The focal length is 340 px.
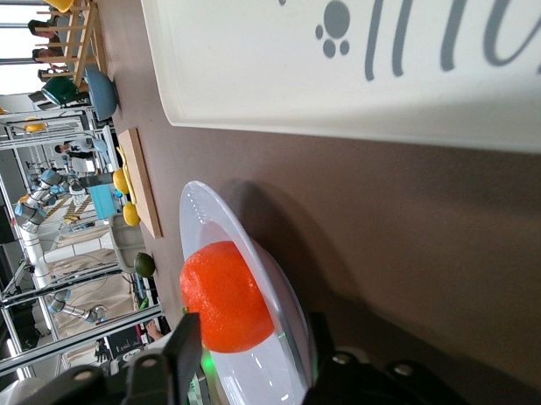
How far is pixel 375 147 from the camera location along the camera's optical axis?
0.122 metres

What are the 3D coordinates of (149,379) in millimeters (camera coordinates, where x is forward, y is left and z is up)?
(104, 38, -55)

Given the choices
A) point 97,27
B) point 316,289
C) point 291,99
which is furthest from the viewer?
point 97,27

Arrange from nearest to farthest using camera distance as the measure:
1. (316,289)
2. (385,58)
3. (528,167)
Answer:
(528,167)
(385,58)
(316,289)

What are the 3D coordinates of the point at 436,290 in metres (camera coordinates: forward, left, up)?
(0.112, -0.056, -0.030)

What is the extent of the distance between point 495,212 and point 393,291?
5.5 cm

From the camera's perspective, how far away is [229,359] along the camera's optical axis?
30.7cm

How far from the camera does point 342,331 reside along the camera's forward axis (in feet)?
0.561

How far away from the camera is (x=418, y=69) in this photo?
97 mm

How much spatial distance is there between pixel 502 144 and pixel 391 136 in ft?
0.096

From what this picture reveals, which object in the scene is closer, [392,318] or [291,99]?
[392,318]

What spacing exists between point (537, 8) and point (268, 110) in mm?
125

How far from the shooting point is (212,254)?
8.42 inches

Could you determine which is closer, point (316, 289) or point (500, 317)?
point (500, 317)

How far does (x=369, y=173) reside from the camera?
12.7 cm

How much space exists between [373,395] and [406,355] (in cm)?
3.9

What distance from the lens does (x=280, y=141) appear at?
18.2cm

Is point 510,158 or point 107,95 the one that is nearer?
point 510,158

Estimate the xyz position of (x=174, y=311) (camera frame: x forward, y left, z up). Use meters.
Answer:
(0.906, 0.256, -0.293)

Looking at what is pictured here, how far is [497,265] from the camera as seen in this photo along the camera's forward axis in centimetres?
9.1

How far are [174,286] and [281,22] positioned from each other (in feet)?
2.332

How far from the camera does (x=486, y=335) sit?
0.099 meters

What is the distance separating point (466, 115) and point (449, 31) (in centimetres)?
2.2
